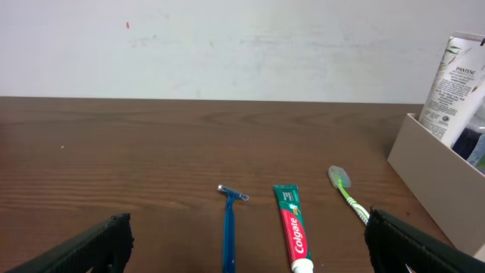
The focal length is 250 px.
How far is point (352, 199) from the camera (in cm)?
33.3
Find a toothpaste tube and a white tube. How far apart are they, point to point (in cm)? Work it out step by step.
Toothpaste tube: at (285, 190), depth ≈ 34.1 cm
White tube: at (457, 93), depth ≈ 31.1 cm
Difference across the image ≈ 25.1 cm
Depth difference = 34.1 - 31.1 = 3.0 cm
Total distance = √(difference across the image² + depth difference²) = √(25.1² + 3.0²) = 25.3 cm
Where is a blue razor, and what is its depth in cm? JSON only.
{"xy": [233, 194], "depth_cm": 33.9}
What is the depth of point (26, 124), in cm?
48.0
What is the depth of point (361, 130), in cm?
51.9
